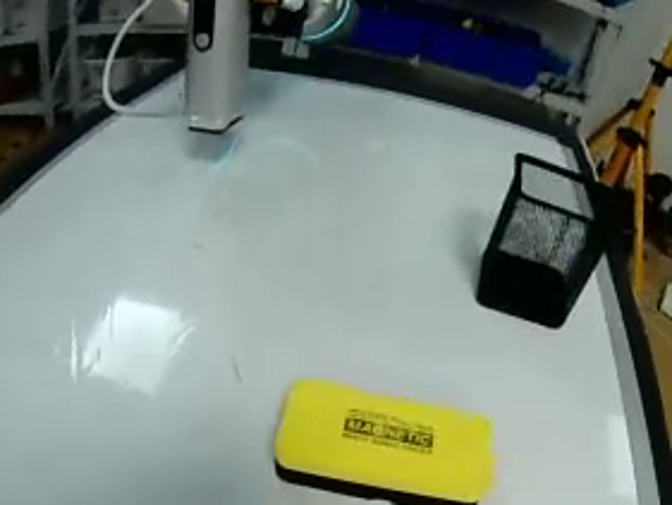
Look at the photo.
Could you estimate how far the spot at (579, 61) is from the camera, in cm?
About 203.0 centimetres

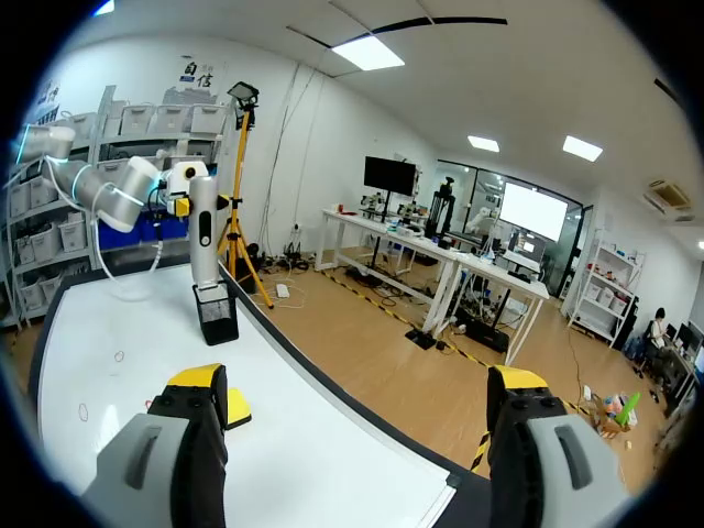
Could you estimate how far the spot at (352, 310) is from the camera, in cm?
About 210.9 centimetres

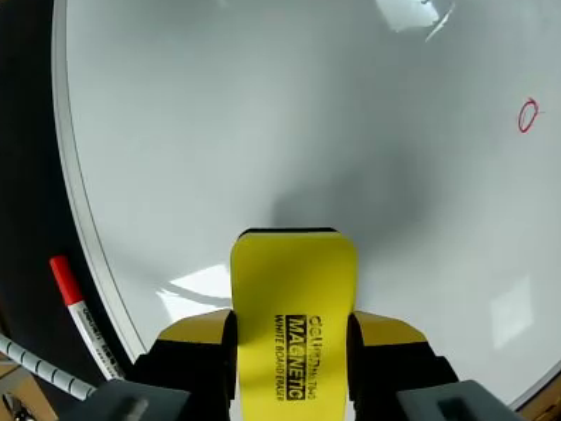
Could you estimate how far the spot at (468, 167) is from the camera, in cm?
About 17.4 centimetres

